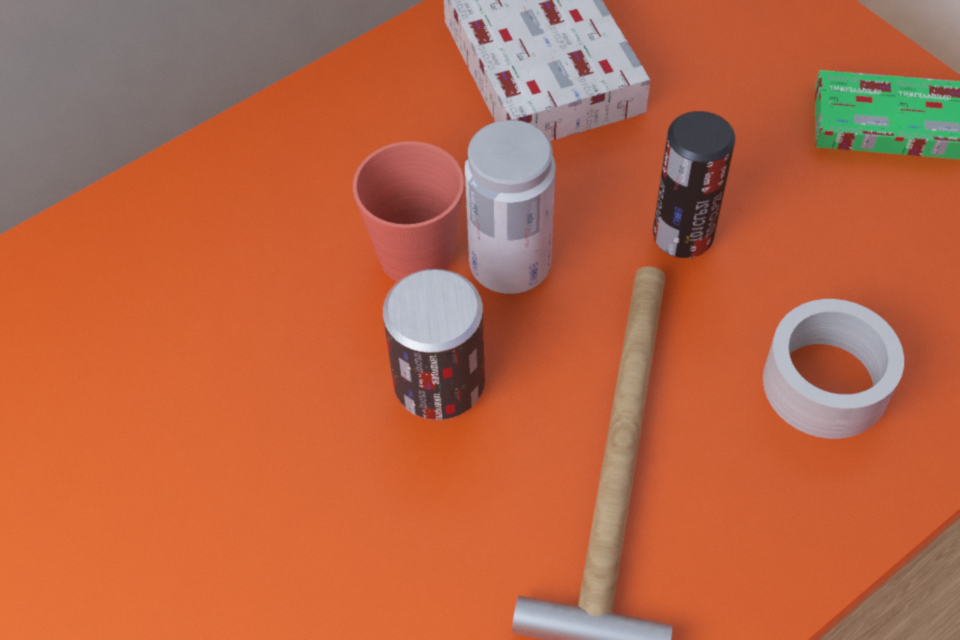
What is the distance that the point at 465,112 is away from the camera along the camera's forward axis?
119.5cm

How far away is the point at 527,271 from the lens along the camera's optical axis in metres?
1.052

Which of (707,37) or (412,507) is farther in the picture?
(707,37)

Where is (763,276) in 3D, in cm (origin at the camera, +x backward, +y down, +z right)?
(-108.5, -3.7, 24.1)

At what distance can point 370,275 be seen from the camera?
1094 mm

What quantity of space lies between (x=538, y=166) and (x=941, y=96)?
435mm

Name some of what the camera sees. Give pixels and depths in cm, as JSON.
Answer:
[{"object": "can", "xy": [692, 183], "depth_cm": 101.0}]

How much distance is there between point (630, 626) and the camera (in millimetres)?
891

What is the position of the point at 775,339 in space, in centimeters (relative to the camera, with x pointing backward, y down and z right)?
(-99.3, 1.5, 23.0)

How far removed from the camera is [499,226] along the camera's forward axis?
99.8 cm

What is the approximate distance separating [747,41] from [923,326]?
348mm

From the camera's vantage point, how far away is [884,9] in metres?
1.499

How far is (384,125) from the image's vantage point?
1.188 metres

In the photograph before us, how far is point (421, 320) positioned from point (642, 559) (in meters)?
0.241

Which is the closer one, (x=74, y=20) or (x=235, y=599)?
(x=235, y=599)

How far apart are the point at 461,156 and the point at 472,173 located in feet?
0.637

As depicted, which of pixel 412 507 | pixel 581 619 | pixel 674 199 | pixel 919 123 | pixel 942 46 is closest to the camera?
pixel 581 619

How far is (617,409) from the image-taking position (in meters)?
0.991
